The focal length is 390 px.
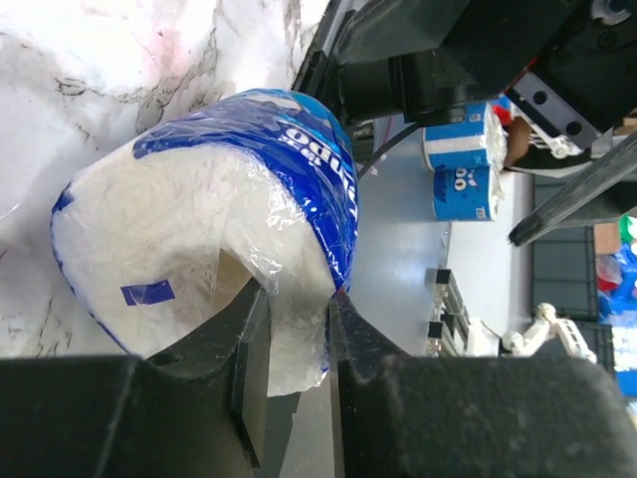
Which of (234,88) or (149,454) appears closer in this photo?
(149,454)

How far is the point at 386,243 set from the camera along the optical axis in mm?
537

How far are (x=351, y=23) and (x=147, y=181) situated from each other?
8.6 cm

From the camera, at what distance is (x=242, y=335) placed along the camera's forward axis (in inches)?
3.60

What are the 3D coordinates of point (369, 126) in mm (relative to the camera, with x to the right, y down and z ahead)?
(55, -133, 444)

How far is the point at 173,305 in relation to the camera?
131mm

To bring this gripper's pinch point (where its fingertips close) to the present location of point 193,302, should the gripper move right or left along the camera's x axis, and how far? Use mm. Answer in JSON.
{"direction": "left", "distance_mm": 36}

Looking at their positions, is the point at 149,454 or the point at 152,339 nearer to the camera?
the point at 149,454

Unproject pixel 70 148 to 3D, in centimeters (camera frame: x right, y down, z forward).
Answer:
(-11.6, -4.4, 17.8)

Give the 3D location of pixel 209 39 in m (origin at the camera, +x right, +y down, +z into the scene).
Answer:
(-0.073, -0.134, 0.253)

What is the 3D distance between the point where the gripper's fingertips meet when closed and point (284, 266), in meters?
0.031

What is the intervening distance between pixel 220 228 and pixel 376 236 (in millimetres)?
401

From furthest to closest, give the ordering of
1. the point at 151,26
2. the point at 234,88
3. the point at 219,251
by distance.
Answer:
the point at 234,88 > the point at 151,26 > the point at 219,251

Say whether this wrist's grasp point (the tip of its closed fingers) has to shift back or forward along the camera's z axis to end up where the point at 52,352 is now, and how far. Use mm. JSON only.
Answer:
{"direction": "forward", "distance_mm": 23}

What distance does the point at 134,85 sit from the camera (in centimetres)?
20.7

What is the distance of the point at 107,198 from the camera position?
11.9cm

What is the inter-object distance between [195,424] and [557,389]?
0.036 metres

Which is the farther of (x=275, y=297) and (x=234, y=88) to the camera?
(x=234, y=88)

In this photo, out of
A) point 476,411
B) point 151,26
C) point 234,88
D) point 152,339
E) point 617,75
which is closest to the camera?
point 476,411

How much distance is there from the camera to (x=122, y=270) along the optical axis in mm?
125

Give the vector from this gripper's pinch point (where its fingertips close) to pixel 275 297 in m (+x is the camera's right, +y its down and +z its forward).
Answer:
(-0.008, -0.002, -0.023)

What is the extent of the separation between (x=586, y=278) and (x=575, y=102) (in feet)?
7.849

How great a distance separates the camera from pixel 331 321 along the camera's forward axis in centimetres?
10.8

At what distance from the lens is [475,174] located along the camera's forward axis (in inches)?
27.55

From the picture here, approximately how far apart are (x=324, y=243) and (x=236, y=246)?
0.089 feet

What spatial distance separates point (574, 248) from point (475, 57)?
2421 mm

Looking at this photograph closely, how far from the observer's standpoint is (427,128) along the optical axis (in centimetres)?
68.1
